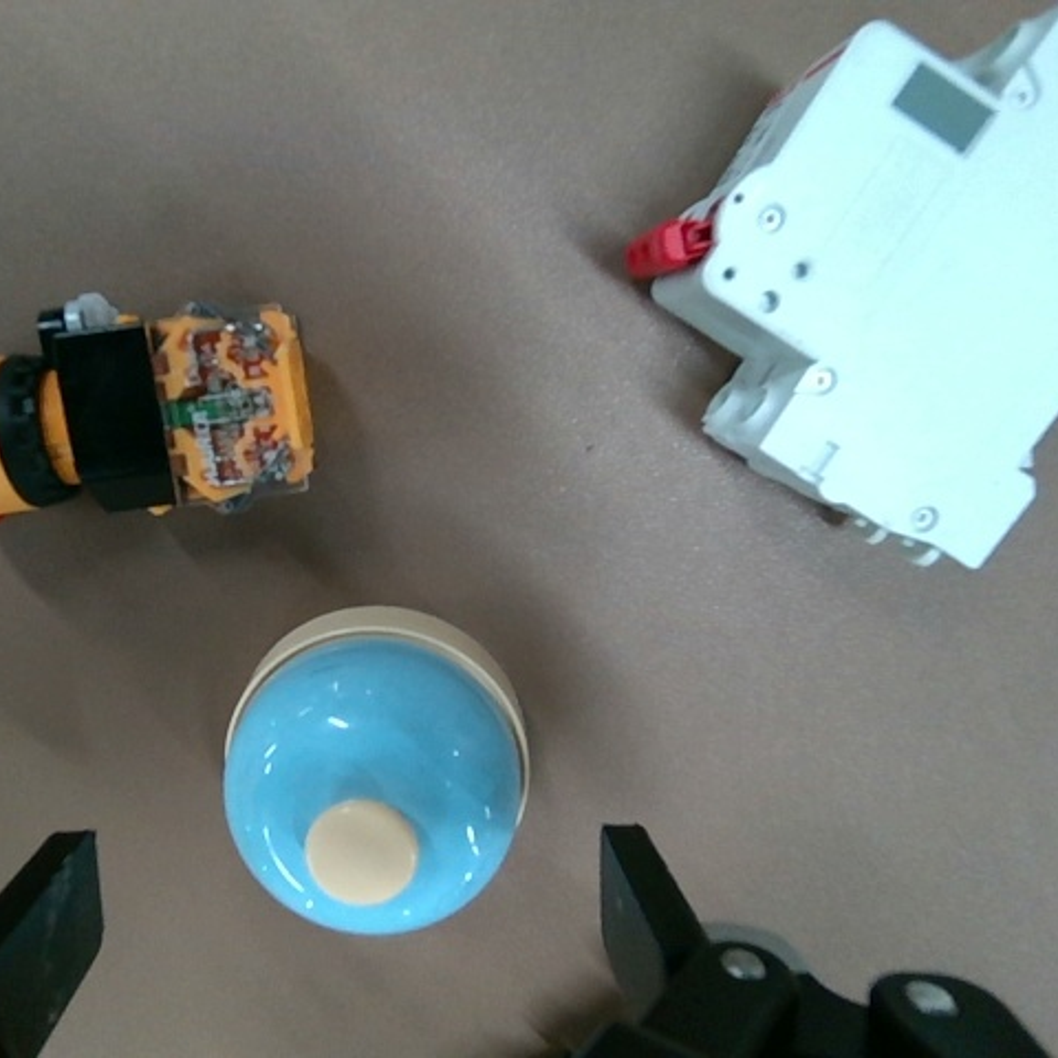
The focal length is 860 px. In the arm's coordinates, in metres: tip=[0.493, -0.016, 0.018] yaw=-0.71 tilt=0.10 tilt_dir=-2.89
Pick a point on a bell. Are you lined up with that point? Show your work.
Bell: at (375, 772)
Where the gripper would land: (350, 842)
Offset right in the picture: about 0.006 m
Offset up in the picture: about 0.019 m
Picture right, in the arm's axes = (cos(yaw), sin(yaw)) = (cos(-0.71), sin(-0.71)) = (0.758, -0.652)
Picture up, in the arm's axes = (-sin(yaw), cos(yaw)) = (0.652, 0.758)
Move = offset right * picture right + offset up * picture up = 0.006 * (0.758, -0.652) + 0.019 * (0.652, 0.758) = (0.017, 0.010) m
New position = tip + move = (0.493, -0.016) + (0.017, 0.010) = (0.510, -0.006) m
Length of the move = sqrt(0.017^2 + 0.010^2) = 0.01972 m
Lined up (within 0.02 m)? 0.01972 < 0.02, so yes
